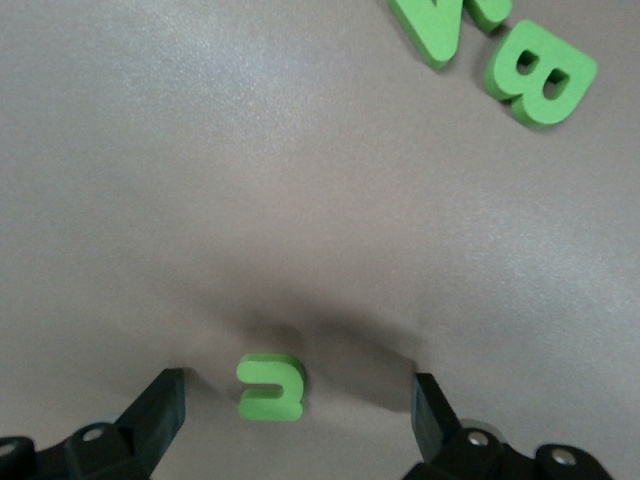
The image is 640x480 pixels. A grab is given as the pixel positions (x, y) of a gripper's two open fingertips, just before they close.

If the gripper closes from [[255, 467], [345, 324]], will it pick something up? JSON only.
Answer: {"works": false, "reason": "slips"}

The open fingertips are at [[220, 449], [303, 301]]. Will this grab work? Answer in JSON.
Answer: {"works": true}

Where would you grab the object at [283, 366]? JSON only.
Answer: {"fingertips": [[212, 380], [334, 382]]}

